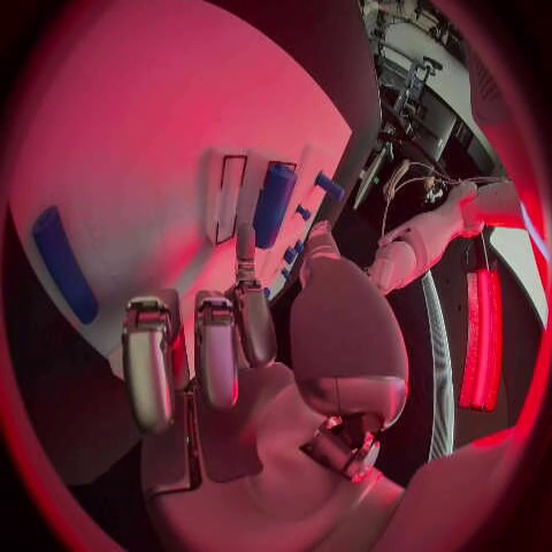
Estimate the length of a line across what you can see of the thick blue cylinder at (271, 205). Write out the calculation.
Actual size ≈ 2.3 cm
Edge pixels: (258, 201), (285, 211)
Apparent size = √((285 − 258)² + (211 − 201)²) = 29 px
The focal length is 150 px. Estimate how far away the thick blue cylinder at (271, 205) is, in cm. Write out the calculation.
Distance = focal length × actual size / apparent size = 150 × 2.3 / 29 = 11.9 cm
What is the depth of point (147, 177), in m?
0.058
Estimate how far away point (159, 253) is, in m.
0.087
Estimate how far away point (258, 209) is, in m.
0.123
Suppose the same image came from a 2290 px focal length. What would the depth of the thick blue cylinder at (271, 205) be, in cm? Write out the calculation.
Distance = focal length × actual size / apparent size = 2290 × 2.3 / 29 = 181.6 cm
